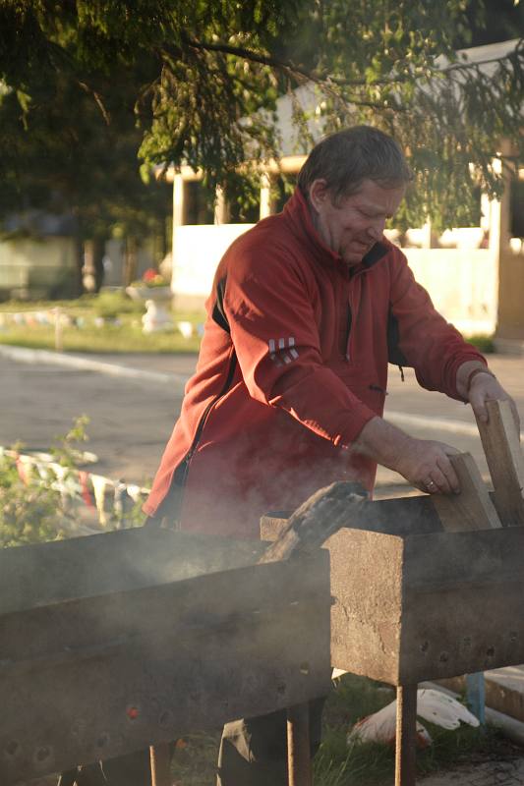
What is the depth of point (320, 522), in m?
2.584
